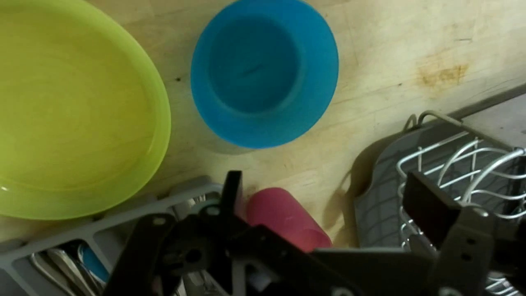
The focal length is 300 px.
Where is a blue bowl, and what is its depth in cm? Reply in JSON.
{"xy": [264, 74], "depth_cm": 27.9}
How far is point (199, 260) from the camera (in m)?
0.115
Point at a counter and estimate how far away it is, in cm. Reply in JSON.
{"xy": [390, 49], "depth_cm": 30.5}
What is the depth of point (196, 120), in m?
0.282
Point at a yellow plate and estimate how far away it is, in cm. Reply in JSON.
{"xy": [69, 109], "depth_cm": 24.6}
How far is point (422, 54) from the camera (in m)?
0.318
